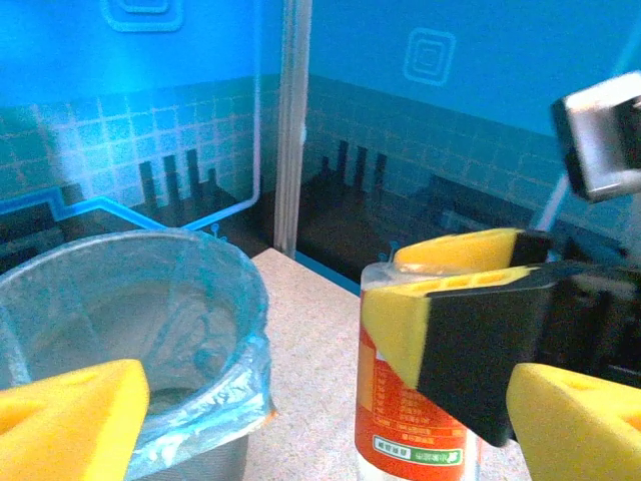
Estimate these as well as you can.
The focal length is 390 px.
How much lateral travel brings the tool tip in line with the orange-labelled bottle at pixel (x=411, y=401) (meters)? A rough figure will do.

Lining my fingers up with the orange-labelled bottle at pixel (x=411, y=401) takes a sideways move of 0.03 meters right.

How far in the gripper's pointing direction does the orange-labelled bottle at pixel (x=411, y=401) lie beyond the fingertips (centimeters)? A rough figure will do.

The approach depth from the fingertips to the orange-labelled bottle at pixel (x=411, y=401) is about 4 centimeters.

